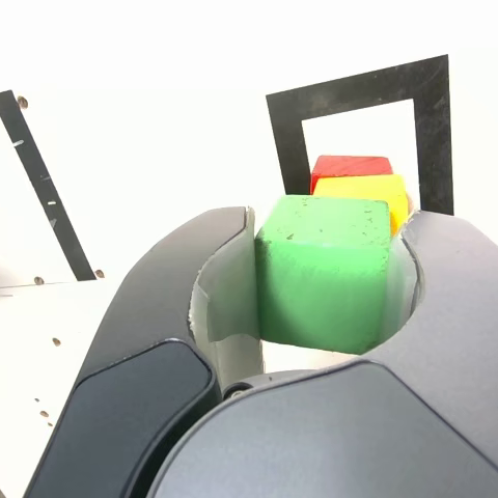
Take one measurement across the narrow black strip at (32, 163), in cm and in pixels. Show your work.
Real size: about 14.9 cm
Edges: (1, 93), (85, 280)
Size in pixels = sqrt((85 - 1)^2 + (280 - 93)^2) = 205 px
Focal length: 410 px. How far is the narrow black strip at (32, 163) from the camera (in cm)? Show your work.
Depth = focal length * real size / size in pixels = 410 * 14.9 / 205 = 29.8 cm
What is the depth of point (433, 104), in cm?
21.6
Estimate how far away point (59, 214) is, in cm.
31.1
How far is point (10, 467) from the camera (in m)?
0.514
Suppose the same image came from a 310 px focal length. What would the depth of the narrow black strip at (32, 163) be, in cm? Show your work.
Depth = focal length * real size / size in pixels = 310 * 14.9 / 205 = 22.5 cm
